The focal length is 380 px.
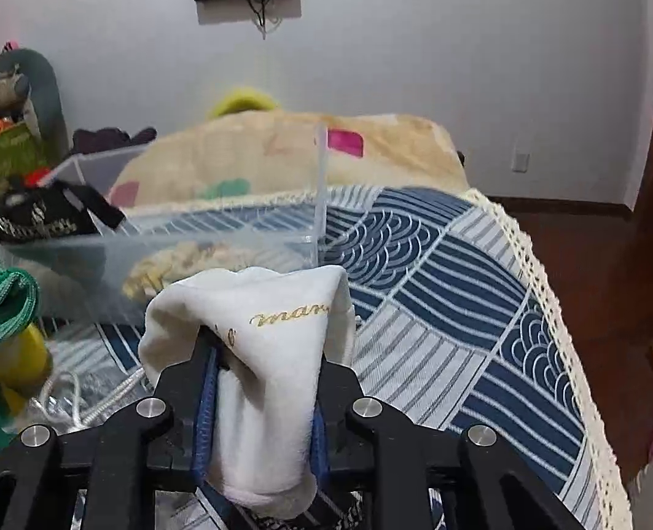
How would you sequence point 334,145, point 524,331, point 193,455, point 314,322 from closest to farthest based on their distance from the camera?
point 193,455, point 314,322, point 524,331, point 334,145

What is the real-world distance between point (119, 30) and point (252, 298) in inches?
67.10

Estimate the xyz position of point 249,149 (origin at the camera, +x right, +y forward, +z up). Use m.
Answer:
(-0.146, 0.707, 0.226)

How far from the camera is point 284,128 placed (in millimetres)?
761

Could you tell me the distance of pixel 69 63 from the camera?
4.105ft

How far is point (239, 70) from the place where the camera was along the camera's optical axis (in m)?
1.369

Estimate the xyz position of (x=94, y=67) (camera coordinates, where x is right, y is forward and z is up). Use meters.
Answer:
(-0.992, 1.285, 0.883)

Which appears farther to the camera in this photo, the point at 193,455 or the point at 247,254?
the point at 247,254

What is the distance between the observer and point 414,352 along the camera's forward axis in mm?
200

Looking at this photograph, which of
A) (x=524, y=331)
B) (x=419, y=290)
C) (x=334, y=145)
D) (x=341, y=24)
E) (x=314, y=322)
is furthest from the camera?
(x=341, y=24)

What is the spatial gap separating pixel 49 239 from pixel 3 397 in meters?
0.116

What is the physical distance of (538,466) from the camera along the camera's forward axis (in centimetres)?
13.6

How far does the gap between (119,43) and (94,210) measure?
1563mm

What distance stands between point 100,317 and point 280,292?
7.11 inches

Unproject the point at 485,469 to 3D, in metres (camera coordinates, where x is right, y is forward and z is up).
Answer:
(0.033, 0.061, -0.039)

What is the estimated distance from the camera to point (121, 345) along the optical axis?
0.694 feet

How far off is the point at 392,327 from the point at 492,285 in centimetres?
7.1

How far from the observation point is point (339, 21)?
1265mm

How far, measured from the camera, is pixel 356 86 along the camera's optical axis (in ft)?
4.692

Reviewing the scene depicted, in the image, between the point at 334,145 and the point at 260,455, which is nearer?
the point at 260,455

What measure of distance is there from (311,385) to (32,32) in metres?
2.015

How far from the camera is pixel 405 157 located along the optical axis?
742 millimetres

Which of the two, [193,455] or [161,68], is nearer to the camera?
[193,455]
